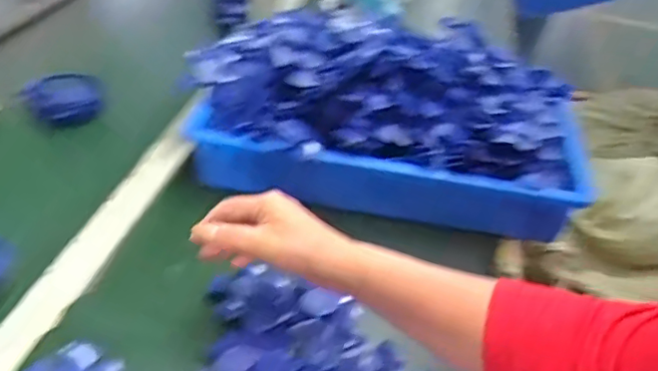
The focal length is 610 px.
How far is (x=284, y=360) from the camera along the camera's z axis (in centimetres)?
49.2

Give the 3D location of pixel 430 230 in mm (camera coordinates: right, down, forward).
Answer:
(113, 50, 672)

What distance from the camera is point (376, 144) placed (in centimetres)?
62.4

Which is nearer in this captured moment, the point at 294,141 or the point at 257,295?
the point at 257,295

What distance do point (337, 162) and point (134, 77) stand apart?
0.63 meters

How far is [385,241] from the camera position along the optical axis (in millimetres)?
693

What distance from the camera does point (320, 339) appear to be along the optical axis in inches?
20.83

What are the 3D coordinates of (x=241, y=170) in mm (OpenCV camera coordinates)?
(-93, -17, 650)

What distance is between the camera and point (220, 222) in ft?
1.57

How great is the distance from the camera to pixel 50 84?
0.76m

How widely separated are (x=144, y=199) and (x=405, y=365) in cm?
31.6

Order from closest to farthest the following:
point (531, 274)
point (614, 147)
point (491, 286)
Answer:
point (491, 286) < point (531, 274) < point (614, 147)

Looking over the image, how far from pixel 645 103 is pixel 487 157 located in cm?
87.6

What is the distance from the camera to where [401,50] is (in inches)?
25.37

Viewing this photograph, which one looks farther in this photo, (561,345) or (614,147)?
(614,147)

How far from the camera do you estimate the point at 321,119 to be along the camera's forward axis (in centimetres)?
62.6

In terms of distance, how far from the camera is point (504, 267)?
0.63 meters

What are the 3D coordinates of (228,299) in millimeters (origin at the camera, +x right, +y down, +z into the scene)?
(-91, 103, 549)

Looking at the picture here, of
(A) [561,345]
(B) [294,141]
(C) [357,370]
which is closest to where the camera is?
(A) [561,345]

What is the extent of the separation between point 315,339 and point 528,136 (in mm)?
300

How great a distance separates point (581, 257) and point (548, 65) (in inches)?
64.62

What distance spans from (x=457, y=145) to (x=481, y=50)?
0.522 ft
